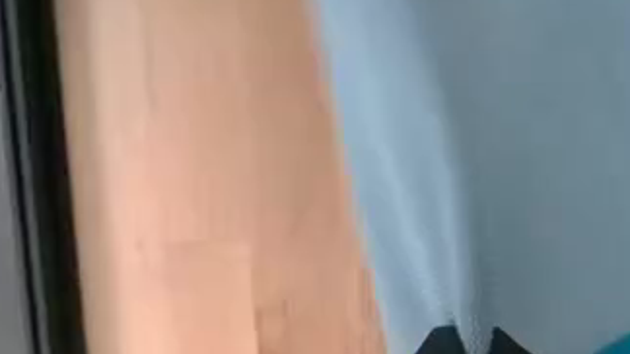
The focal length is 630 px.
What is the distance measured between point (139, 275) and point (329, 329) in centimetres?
11.0

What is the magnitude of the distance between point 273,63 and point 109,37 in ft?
0.32

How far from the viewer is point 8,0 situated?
0.35 meters

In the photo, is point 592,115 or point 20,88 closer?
point 592,115

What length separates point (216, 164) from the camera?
0.28 meters

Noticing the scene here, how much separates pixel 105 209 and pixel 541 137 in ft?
0.73

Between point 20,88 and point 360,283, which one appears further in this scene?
point 20,88

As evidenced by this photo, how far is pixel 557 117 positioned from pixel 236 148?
0.14 meters

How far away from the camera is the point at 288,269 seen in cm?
25.9

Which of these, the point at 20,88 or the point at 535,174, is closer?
the point at 535,174

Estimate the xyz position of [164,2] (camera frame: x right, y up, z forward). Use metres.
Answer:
(-0.064, 0.075, 0.299)

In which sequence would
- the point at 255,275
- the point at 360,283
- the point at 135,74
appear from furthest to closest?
the point at 135,74 > the point at 255,275 > the point at 360,283

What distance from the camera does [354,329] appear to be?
0.788 ft

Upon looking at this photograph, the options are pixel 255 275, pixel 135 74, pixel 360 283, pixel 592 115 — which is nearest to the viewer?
pixel 592 115

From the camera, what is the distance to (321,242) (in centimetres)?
24.9

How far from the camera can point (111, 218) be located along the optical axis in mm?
322

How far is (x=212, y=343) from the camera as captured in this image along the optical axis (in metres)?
0.28

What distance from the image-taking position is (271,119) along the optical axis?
0.26 meters

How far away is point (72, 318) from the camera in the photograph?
0.34 meters

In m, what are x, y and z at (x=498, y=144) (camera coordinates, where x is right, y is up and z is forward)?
(0.054, 0.010, 0.181)

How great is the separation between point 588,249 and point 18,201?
0.28m

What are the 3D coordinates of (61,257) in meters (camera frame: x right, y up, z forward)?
(-0.127, -0.042, 0.339)

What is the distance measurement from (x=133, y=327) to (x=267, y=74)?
14.2 cm
